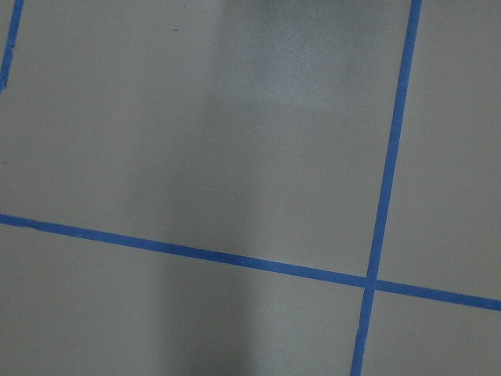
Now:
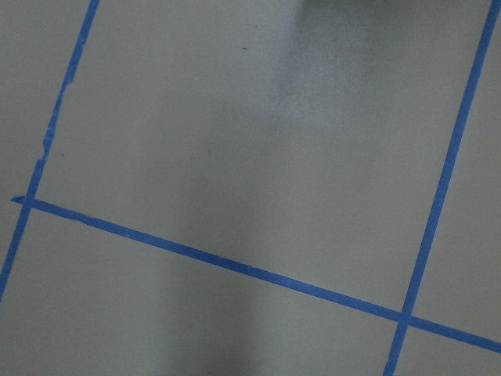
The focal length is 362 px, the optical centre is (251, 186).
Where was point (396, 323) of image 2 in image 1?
[363, 288]
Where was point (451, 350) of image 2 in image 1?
[421, 309]
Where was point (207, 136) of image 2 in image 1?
[149, 124]
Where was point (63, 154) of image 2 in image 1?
[6, 162]
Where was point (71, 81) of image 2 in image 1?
[6, 86]
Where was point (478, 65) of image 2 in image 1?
[415, 15]
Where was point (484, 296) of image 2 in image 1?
[448, 250]
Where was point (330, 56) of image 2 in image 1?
[263, 27]
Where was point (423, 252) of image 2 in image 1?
[381, 213]
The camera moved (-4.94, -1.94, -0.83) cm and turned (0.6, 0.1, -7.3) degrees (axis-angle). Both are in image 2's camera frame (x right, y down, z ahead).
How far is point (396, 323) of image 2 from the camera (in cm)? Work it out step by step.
In image 1: (363, 288)
Lens distortion: small
With the camera's turn undone = (363, 288) rotated by (-0.6, -0.1, 7.3) degrees = (349, 305)
Shift in x = 349 - 396 = -47 px
Pixels from centre = 349 - 251 = 98 px
Depth = (focal length * move right - pixels from centre * move ahead) / shift = (362 * (-4.94) - 98 * (-0.83)) / (-47) = (-1788.28 - (-81.34)) / (-47) = -1706.94 / (-47) = 36.3 cm
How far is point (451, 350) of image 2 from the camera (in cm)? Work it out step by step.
In image 1: (421, 309)
Lens distortion: small
With the camera's turn undone = (421, 309) rotated by (-0.6, -0.1, 7.3) degrees = (404, 334)
Shift in x = 404 - 451 = -47 px
Pixels from centre = 404 - 251 = 153 px
Depth = (focal length * move right - pixels from centre * move ahead) / shift = (362 * (-4.94) - 153 * (-0.83)) / (-47) = (-1788.28 - (-126.99)) / (-47) = -1661.29 / (-47) = 35.3 cm
